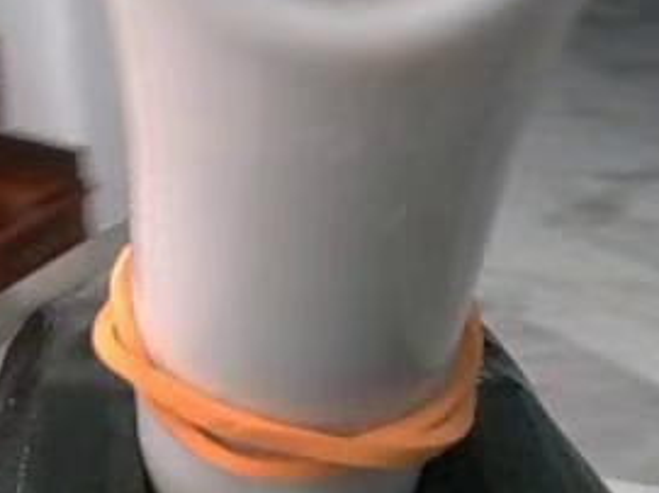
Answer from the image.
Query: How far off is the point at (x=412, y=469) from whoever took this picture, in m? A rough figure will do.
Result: About 0.07 metres.
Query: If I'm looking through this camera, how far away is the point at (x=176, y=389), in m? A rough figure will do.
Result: Looks like 0.06 metres.
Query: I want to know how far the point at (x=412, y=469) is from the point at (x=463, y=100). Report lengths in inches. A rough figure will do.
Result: I get 1 inch.
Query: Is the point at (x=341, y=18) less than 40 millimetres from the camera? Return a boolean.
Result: false
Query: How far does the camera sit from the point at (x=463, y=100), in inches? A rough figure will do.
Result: Maybe 3 inches.
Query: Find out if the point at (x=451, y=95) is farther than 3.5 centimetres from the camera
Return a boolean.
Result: true
